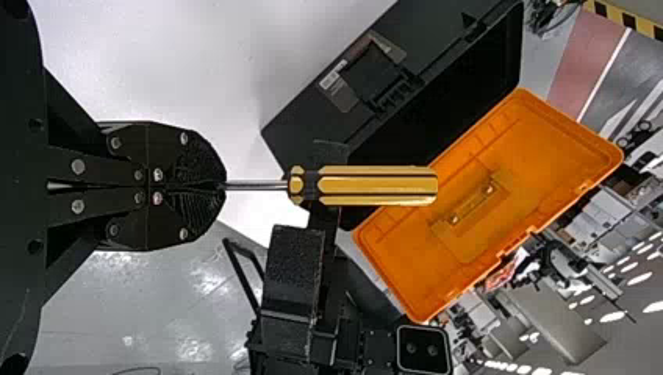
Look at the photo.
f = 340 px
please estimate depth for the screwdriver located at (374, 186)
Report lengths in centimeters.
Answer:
17.4cm
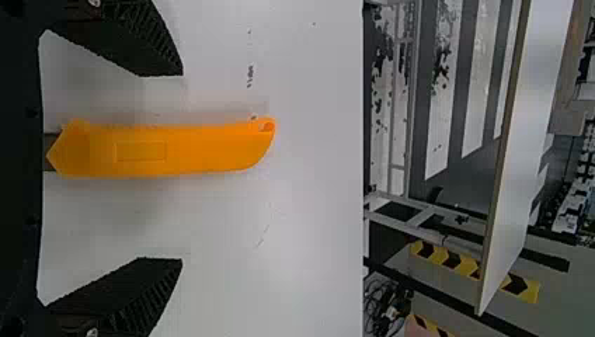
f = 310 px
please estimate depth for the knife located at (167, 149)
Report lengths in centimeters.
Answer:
17.0cm
